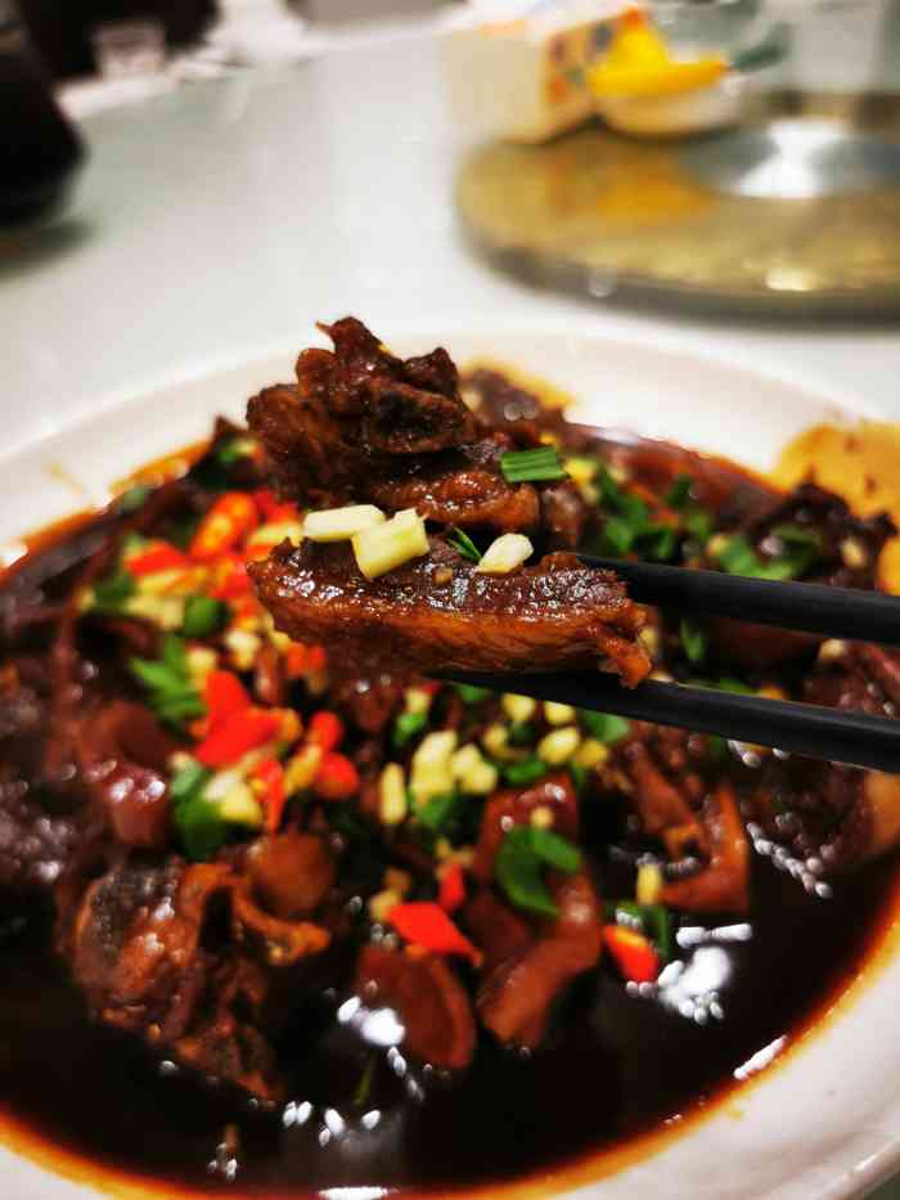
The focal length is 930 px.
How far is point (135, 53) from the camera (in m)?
0.97
